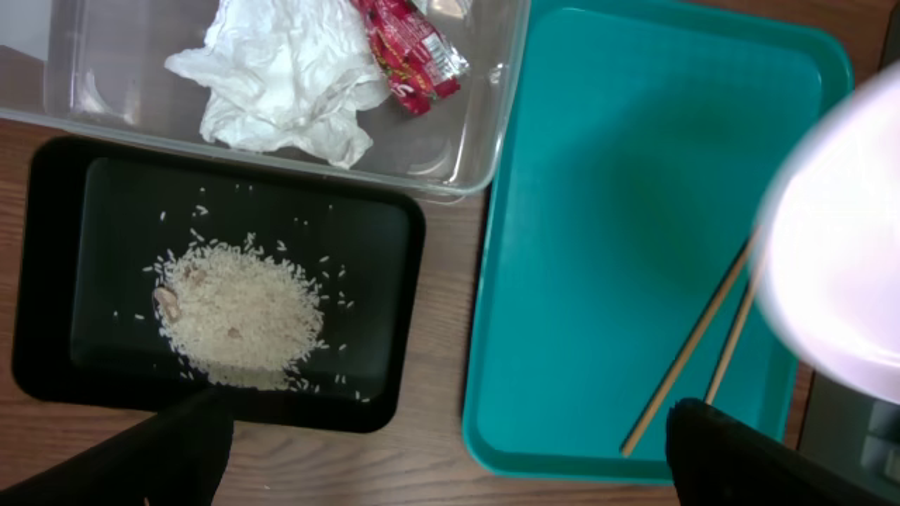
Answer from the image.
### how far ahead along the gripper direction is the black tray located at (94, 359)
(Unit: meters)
0.215

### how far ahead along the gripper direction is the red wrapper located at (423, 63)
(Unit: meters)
0.297

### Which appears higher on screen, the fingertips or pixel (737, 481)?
The fingertips.

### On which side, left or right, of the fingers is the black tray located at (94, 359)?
left

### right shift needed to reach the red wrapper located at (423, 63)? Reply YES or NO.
NO.

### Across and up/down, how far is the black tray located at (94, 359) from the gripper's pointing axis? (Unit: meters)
0.284 left, then 0.161 down

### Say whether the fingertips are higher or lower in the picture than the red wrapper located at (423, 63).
Lower.

